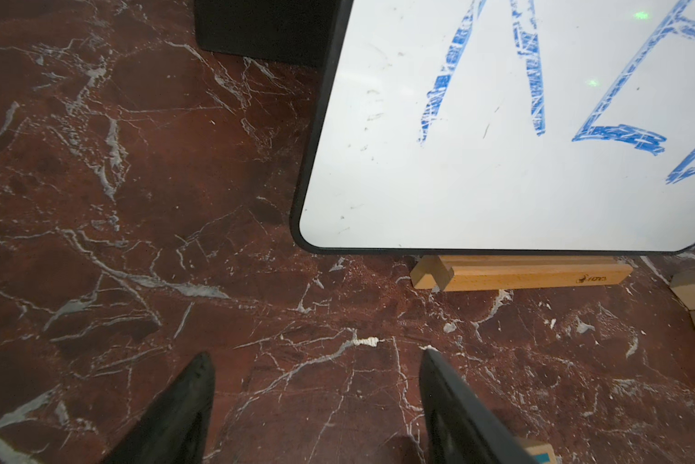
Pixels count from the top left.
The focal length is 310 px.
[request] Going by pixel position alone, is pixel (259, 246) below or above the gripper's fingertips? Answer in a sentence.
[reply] Pixel (259, 246) appears above the gripper's fingertips in the picture.
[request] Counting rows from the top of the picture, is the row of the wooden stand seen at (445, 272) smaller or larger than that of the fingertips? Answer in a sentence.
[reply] The row number is smaller for the wooden stand seen at (445, 272).
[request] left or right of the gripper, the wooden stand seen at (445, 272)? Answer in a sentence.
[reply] The wooden stand seen at (445, 272) lies to the gripper's right.
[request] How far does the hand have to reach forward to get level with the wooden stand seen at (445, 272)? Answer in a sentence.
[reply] Only counting the approach direction, the wooden stand seen at (445, 272) is forward of the fingertip plane by 10.5 cm.
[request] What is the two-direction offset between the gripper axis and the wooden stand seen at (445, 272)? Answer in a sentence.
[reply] Aligning the claw with the wooden stand seen at (445, 272) in the end effector's frame takes 9.1 cm to the right and 5.8 cm down.
